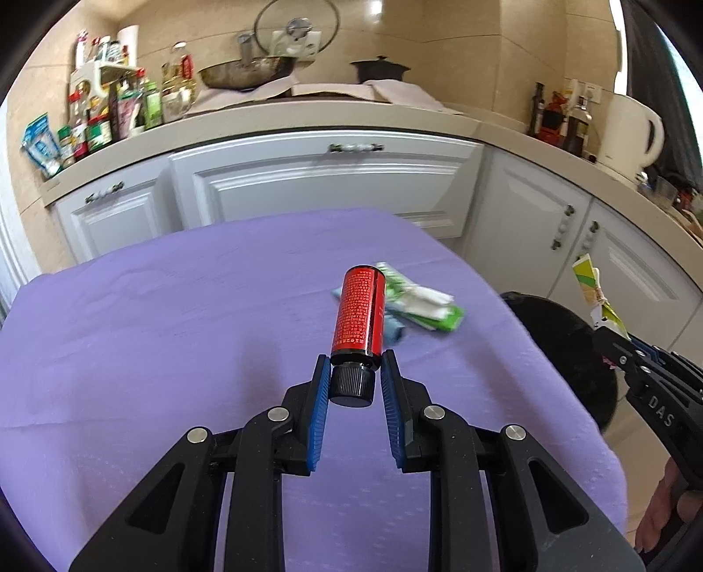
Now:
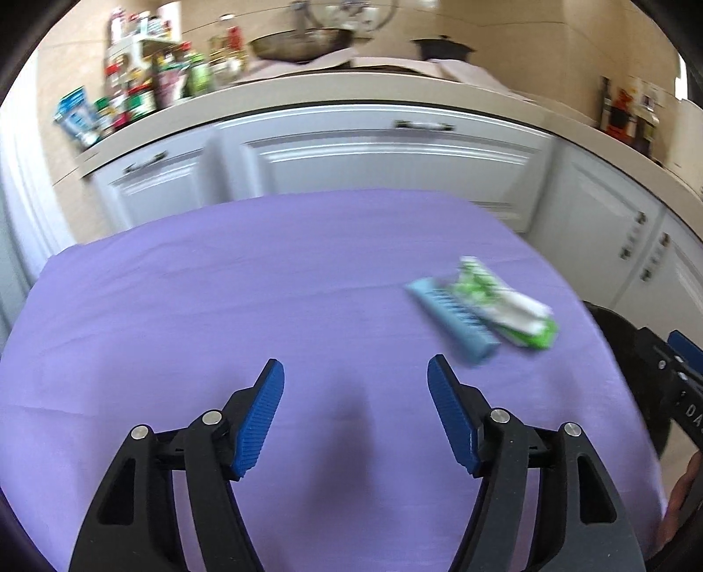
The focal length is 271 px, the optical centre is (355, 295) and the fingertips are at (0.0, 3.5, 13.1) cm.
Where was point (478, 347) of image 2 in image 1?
[390, 331]
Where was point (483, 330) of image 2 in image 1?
[392, 318]
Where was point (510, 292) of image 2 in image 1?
[414, 287]
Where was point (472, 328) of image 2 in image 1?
[386, 317]
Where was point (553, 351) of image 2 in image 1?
[463, 331]
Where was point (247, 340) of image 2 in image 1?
[207, 348]
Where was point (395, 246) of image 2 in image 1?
[325, 260]
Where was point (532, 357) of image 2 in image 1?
[443, 337]
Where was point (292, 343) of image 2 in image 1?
[241, 346]
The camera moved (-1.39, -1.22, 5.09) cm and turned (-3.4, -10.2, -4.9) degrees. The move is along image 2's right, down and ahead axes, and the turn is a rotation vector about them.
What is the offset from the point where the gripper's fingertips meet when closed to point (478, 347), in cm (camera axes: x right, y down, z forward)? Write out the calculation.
In image 1: (390, 331)
Lens distortion: too large to triangulate
Depth ≈ 14.9 cm
Right of the camera ≈ 7.4 cm
Down from the camera ≈ 3.1 cm
From the fingertips = (right, down, depth) − fingertips = (7.4, 3.1, 14.9) − (0.0, 3.5, 13.1) = (7.4, -0.4, 1.8) cm
Would the fingertips close on that exact spot? no
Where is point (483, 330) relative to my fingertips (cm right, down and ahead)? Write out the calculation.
In image 1: (392, 318)
Lens distortion: too large to triangulate
Depth ≈ 15.6 cm
Right of the camera ≈ 8.1 cm
Down from the camera ≈ 2.2 cm
From the fingertips = (right, down, depth) − fingertips = (8.1, 2.2, 15.6) − (0.0, 3.5, 13.1) = (8.1, -1.3, 2.5) cm
Would the fingertips close on that exact spot? no
